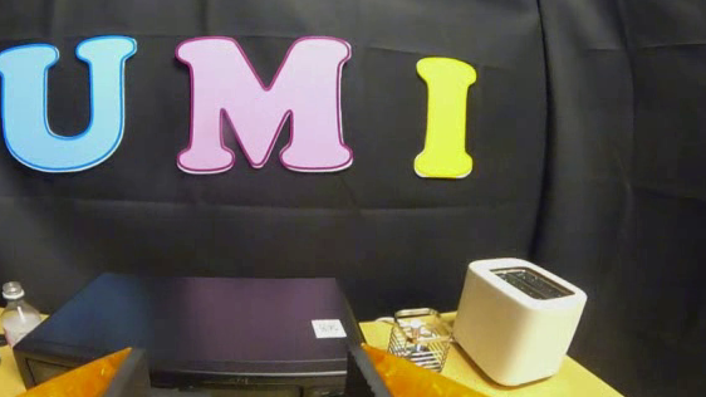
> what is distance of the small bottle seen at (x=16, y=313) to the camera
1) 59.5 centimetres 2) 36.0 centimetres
2
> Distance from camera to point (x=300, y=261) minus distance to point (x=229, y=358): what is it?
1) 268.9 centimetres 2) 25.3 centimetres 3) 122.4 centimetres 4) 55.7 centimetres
4
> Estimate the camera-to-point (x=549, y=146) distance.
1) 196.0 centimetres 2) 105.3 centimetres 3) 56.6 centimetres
2
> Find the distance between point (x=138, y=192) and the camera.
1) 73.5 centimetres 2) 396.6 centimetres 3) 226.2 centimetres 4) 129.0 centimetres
1
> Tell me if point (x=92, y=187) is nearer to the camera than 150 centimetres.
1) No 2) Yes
2
